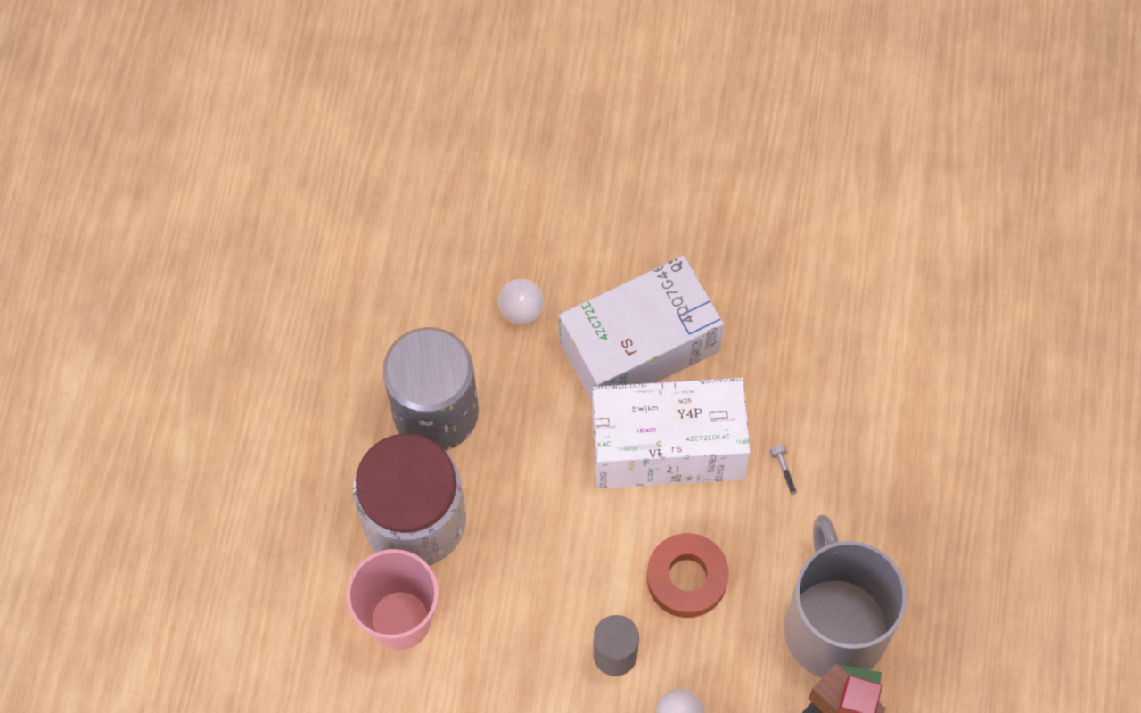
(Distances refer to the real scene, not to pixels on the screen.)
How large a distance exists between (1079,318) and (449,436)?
56.1 cm

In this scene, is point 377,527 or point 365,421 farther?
point 365,421

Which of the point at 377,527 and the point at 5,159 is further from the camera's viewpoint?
the point at 5,159

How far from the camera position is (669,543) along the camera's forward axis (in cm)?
186.2

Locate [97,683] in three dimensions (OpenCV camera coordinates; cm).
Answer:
(-39.0, 26.9, 184.1)

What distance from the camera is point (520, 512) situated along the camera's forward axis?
74.48 inches

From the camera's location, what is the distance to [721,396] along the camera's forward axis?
6.074 ft

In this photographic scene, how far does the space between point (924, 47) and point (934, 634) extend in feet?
1.811

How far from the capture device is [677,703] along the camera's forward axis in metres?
1.794

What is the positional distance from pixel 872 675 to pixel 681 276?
0.380 m

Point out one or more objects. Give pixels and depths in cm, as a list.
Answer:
- box (642, 329): 188.1 cm

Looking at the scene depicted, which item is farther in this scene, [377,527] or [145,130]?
[145,130]

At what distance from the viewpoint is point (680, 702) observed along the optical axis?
179.4 cm

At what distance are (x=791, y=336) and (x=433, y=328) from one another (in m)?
0.325

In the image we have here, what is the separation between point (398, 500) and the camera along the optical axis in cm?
178.2

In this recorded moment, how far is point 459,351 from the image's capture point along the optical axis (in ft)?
5.995

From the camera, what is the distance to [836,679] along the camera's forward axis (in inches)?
67.23

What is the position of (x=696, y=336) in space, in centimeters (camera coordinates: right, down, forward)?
(10.6, -1.7, 187.9)
